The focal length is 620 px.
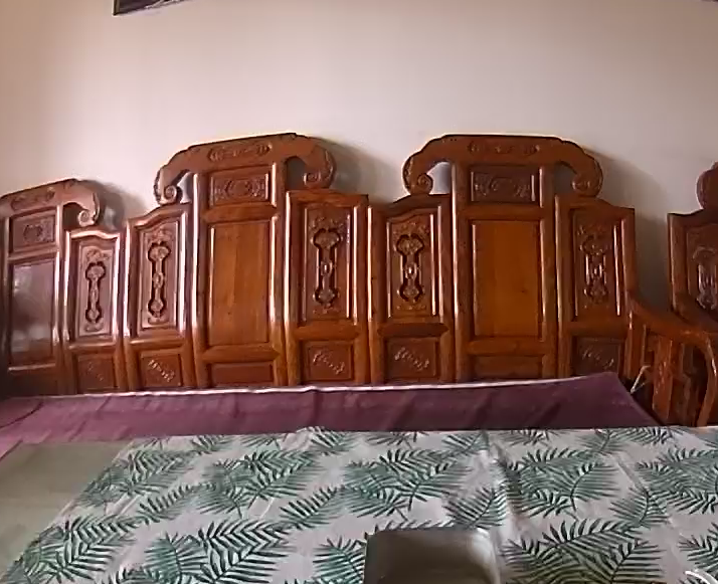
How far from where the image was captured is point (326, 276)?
1.63 m

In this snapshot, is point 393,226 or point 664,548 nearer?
point 664,548

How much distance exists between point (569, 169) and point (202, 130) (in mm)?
1009

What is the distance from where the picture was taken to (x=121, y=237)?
5.679 ft

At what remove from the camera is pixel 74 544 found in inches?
26.28

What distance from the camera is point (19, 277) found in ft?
5.83

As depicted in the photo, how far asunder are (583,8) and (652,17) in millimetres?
197

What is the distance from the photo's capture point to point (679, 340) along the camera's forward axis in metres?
1.14

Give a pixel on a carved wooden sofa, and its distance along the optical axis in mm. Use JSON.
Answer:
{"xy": [357, 299], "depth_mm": 1612}

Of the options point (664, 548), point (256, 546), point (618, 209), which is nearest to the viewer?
point (664, 548)

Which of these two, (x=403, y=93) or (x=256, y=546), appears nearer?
(x=256, y=546)

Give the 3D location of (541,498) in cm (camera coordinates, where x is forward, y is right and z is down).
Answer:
(71.1, 22.6, 25.2)

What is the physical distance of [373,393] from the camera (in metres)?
1.48

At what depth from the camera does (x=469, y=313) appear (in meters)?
1.57

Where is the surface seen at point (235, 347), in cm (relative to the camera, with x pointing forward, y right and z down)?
(164.7, -33.2, 13.8)

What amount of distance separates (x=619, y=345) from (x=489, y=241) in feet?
1.43

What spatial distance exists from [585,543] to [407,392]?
0.88 m

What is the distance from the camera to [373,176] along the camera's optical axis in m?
1.67
